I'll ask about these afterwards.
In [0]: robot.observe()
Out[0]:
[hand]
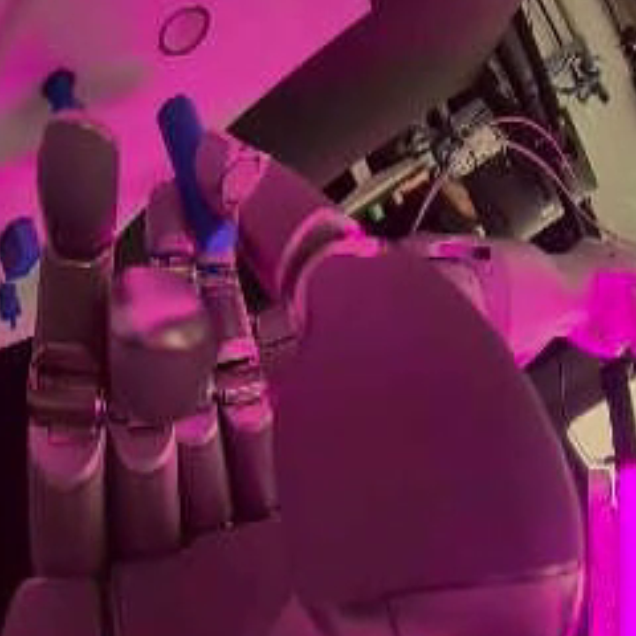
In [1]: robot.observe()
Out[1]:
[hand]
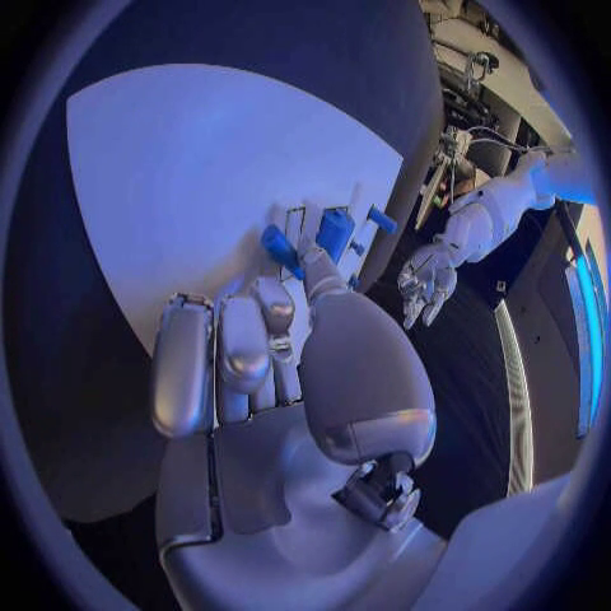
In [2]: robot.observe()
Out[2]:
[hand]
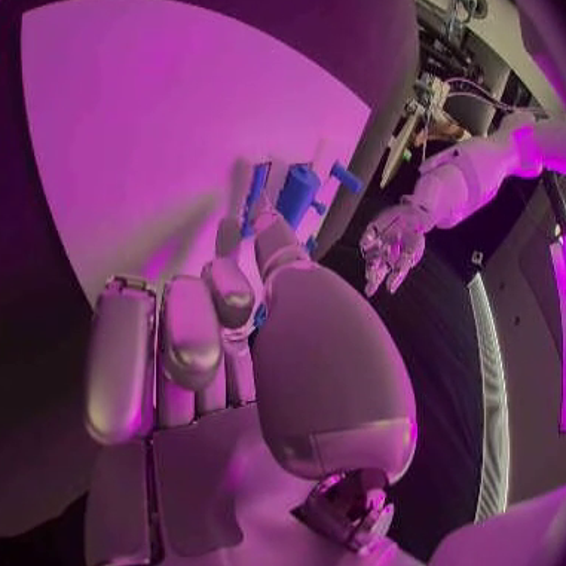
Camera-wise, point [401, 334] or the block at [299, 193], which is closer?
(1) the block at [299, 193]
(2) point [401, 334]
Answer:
1
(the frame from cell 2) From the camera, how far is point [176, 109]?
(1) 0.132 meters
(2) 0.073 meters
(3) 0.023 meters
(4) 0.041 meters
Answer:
2
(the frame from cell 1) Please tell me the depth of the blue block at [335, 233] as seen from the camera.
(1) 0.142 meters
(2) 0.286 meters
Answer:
1
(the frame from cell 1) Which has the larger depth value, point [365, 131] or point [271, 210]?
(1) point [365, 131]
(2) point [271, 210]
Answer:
1
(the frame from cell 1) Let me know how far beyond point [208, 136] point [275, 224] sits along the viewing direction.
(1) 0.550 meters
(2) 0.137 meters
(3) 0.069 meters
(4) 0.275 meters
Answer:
3
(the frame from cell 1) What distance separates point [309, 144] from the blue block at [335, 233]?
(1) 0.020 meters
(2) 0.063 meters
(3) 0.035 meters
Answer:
2
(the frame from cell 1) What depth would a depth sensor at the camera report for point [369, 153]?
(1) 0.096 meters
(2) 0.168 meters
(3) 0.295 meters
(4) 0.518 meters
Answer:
2
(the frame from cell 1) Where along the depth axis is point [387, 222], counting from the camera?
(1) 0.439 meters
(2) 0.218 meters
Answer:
2
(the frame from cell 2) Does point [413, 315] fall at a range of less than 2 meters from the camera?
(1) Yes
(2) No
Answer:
1
